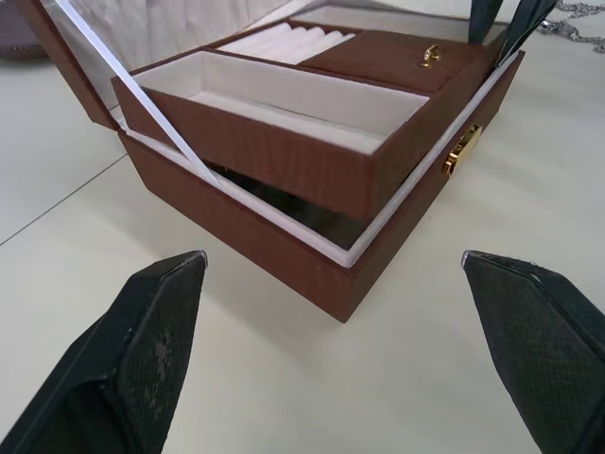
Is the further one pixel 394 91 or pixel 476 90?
pixel 476 90

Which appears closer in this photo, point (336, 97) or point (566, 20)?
point (336, 97)

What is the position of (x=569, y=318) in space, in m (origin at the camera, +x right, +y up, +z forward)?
(0.046, -0.016, 0.064)

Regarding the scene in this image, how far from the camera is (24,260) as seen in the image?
0.796ft

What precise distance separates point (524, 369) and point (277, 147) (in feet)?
0.369

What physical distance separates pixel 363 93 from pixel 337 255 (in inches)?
3.29

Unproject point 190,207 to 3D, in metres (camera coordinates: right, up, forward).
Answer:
(-0.070, 0.012, 0.230)

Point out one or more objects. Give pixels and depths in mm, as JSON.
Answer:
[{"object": "tray", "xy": [285, 161], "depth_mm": 154}]

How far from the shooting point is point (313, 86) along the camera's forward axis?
0.655 ft

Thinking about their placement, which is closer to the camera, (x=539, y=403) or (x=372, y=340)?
(x=539, y=403)

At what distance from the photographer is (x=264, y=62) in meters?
0.212

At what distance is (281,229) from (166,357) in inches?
4.19

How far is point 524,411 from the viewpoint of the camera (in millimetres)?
76

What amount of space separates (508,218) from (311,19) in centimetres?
21.1

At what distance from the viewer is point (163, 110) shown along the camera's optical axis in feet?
0.589

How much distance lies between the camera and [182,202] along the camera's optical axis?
0.234m

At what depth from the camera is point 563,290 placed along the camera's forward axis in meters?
0.070

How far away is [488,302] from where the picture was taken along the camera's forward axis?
8.9cm
